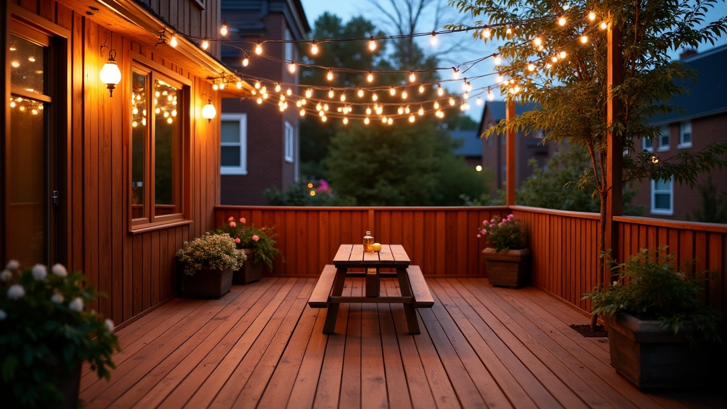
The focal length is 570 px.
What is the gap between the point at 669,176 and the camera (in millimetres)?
4871

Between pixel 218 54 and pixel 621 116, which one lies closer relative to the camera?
pixel 621 116

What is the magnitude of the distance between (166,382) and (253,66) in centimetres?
1172

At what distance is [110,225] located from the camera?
5105 mm

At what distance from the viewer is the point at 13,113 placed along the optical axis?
3.92 metres

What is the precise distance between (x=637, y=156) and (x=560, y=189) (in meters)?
6.36

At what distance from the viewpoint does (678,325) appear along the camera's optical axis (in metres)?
3.46

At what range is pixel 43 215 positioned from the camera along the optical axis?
14.1ft

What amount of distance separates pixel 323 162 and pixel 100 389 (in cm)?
1948

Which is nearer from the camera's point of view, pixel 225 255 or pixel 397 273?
pixel 397 273

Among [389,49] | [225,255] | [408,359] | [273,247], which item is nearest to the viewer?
[408,359]

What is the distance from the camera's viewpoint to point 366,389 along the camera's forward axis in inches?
144

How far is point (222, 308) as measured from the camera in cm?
621

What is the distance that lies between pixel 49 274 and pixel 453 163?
22074 millimetres

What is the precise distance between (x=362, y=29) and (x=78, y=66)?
26.3m

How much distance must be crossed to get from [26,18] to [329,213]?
17.1 feet

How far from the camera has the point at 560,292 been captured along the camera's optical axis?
6.66m

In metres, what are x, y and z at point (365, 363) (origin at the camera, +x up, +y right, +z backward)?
(-1.18, 0.01, -4.23)

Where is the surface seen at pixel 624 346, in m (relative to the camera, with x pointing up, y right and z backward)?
(-0.95, 1.74, -3.79)

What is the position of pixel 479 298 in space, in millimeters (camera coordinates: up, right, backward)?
(-1135, 1395, -6871)

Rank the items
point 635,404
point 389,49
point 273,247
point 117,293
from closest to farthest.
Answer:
point 635,404 < point 117,293 < point 273,247 < point 389,49

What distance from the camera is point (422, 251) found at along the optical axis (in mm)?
8547

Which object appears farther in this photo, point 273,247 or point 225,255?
point 273,247
